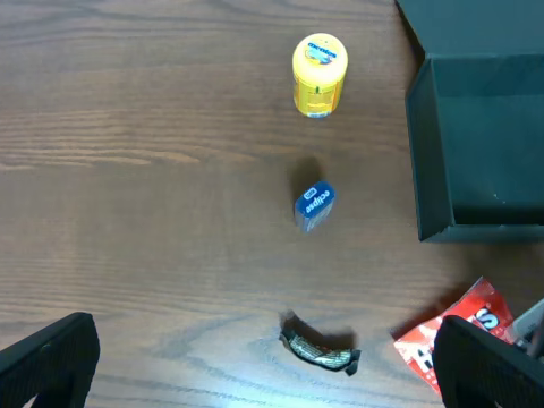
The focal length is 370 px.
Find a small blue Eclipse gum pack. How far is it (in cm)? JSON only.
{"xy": [313, 205], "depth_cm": 34.8}
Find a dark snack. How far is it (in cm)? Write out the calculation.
Location: (336, 360)
Endpoints: (281, 340), (357, 364)
Apparent span = √((357 − 281)² + (364 − 340)²) = 80 px
True span ≈ 7.7 cm
Distance = focal length × true span ÷ apparent span = 370 × 7.7 ÷ 80 = 35.6 cm
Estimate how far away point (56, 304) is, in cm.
42.1
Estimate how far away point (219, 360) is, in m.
0.391
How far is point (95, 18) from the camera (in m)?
0.529
